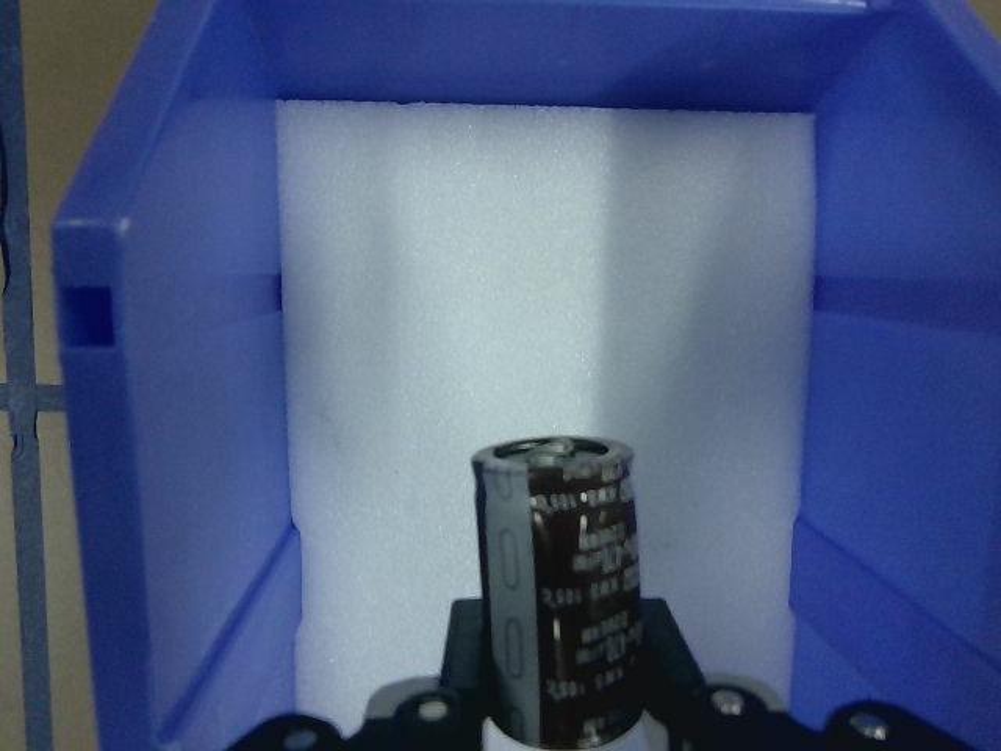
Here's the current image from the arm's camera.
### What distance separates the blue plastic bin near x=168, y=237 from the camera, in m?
0.147 m

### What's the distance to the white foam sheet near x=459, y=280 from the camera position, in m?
0.245 m

